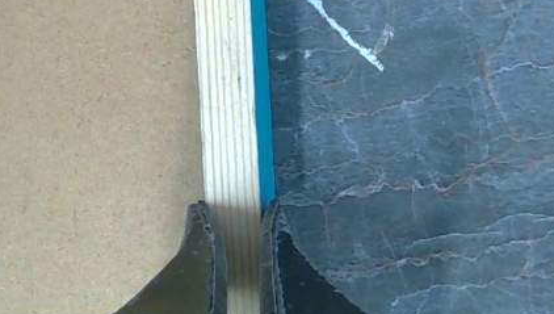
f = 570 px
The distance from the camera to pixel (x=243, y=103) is 14.2 cm.
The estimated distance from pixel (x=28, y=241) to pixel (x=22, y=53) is 5.6 cm.
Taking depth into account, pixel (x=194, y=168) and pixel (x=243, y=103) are 2.8 cm apart.
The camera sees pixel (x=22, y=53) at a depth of 16.5 cm.
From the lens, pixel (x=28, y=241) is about 16.6 cm away.
